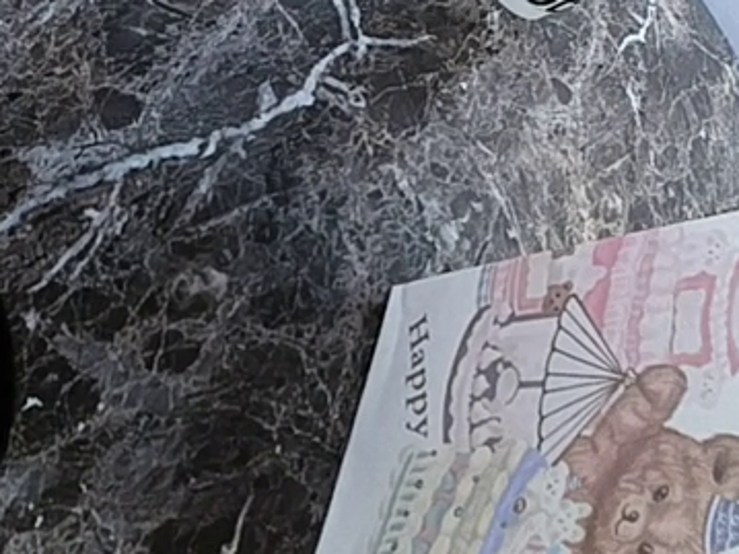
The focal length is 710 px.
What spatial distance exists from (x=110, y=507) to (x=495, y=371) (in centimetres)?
12.3

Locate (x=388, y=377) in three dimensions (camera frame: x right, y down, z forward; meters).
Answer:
(0.007, 0.035, 0.248)

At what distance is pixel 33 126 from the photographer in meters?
0.205

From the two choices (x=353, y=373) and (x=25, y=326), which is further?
(x=353, y=373)

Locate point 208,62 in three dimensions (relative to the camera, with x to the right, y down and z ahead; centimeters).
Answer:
(-5.8, -7.9, 24.8)

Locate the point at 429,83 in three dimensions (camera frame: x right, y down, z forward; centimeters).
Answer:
(2.8, -8.7, 31.2)

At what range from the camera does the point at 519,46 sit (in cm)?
36.1

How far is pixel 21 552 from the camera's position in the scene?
0.177 metres

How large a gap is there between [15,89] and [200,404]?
12.0 cm

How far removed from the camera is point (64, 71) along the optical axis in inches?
8.45

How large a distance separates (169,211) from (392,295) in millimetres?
89

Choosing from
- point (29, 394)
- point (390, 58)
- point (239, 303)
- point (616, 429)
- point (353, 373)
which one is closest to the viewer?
point (616, 429)

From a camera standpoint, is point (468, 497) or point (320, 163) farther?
point (320, 163)

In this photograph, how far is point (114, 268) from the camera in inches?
8.36

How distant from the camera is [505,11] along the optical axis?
1.187 feet

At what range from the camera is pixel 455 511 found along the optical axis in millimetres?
195

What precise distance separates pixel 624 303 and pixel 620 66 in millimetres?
297

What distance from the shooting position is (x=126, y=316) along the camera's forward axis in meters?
0.212

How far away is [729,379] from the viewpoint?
0.483 ft

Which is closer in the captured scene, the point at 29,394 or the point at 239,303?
the point at 29,394

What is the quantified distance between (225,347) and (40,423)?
6.7 cm

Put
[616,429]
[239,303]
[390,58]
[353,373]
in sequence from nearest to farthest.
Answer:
[616,429] < [239,303] < [353,373] < [390,58]

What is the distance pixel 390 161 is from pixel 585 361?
137 mm
